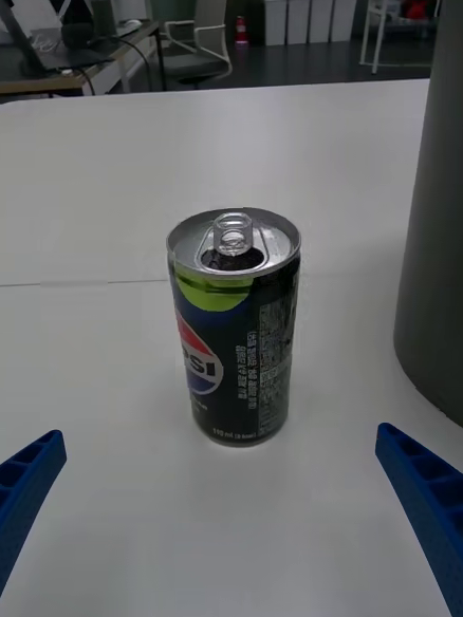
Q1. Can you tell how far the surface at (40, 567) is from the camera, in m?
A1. 0.16

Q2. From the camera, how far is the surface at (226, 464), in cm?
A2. 20

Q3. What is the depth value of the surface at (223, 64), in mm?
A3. 2949

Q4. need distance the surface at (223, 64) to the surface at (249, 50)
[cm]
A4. 178

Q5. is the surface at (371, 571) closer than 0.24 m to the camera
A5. yes

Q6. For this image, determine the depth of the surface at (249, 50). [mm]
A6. 4403

